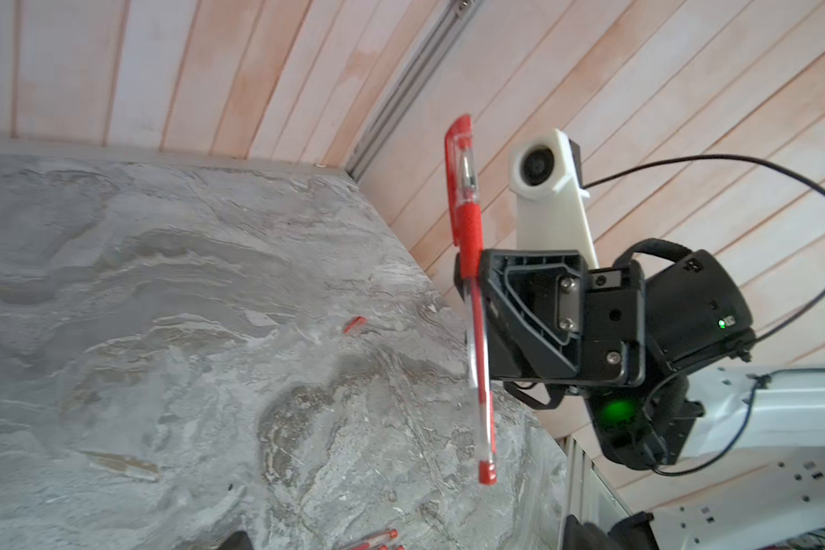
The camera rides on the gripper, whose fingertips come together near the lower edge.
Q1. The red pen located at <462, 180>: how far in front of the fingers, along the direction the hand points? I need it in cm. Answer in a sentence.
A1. Counting only the direction the gripper points, the red pen located at <462, 180> is ahead of the jaw tips by 9.7 cm.

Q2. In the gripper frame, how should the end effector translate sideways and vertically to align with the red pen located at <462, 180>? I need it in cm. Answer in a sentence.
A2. In the gripper's own frame, pointing the fingers straight at the red pen located at <462, 180> calls for a shift of 1.9 cm right and 7.1 cm up.

